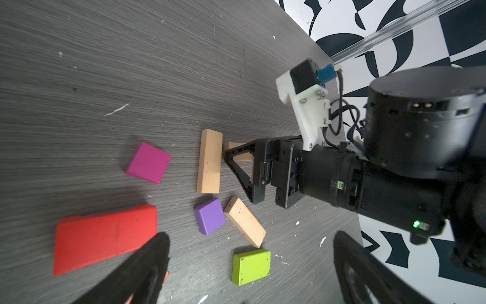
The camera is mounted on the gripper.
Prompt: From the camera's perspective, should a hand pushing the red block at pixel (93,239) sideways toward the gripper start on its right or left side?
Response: Left.

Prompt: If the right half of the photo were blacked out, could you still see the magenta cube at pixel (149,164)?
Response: Yes.

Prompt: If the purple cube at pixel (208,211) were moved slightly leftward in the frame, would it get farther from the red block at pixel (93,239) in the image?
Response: No.

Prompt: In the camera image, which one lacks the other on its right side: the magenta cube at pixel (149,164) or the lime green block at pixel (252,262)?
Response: The lime green block.

